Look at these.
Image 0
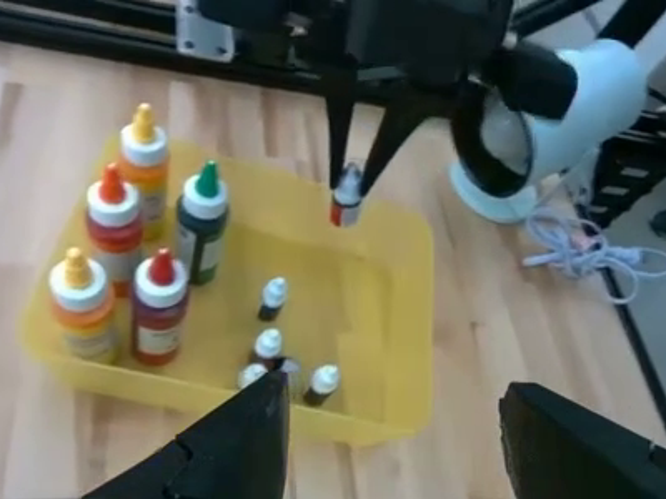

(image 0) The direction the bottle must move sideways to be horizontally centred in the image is right.
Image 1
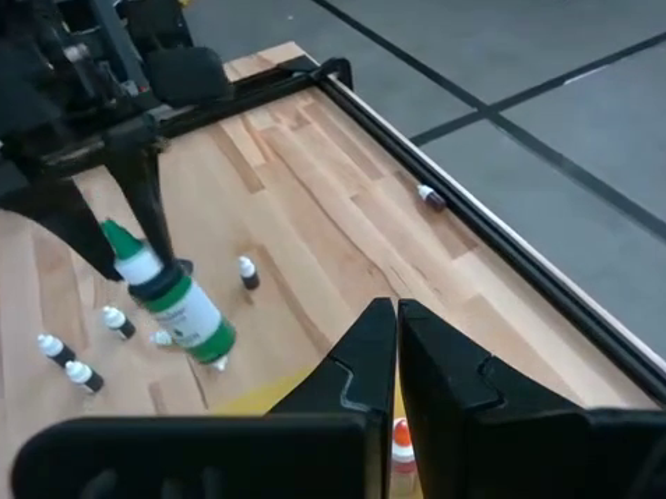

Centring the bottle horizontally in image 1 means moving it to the right.
